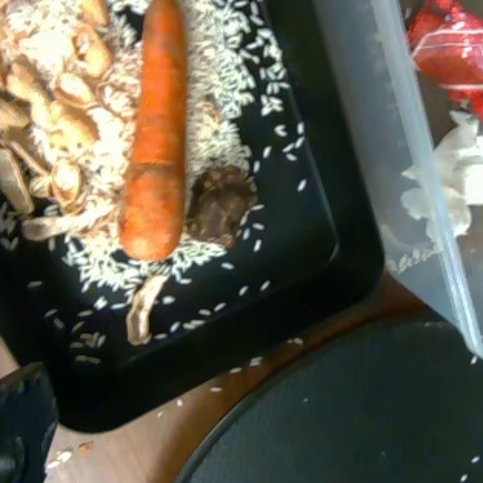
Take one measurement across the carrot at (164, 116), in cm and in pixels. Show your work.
Actual size ≈ 12.3 cm
Edge pixels: (147, 259), (178, 5)
Size in the image = √((178 − 147)² + (259 − 5)²) = 256 px
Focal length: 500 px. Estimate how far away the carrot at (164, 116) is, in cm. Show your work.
Distance = focal length × actual size ÷ size in the image = 500 × 12.3 ÷ 256 = 24.0 cm
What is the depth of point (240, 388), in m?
0.312
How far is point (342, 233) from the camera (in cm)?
30.4
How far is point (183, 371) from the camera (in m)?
0.269
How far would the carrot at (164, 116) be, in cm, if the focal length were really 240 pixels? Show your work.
Distance = focal length × actual size ÷ size in the image = 240 × 12.3 ÷ 256 = 11.5 cm
